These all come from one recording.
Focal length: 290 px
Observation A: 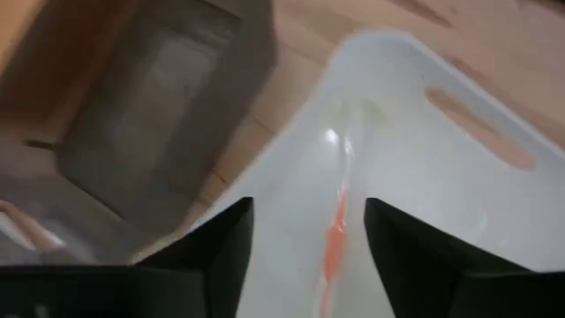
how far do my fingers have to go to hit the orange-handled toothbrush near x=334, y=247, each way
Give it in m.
right: 0.023 / down: 0.066 / forward: 0.063
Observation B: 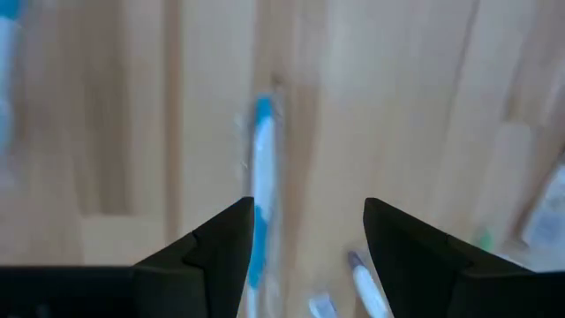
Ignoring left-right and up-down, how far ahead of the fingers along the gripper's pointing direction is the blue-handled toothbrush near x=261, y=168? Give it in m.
0.050
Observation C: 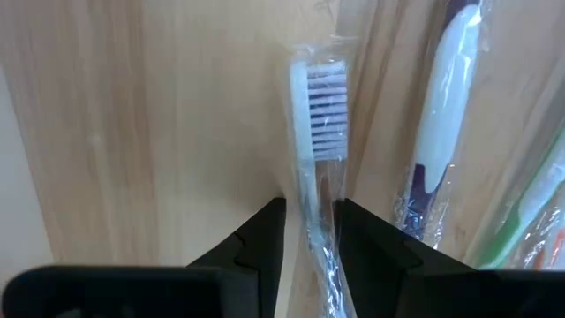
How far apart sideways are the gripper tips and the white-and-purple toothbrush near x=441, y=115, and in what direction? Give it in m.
right: 0.039
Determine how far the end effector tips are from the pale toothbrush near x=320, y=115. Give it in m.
0.041
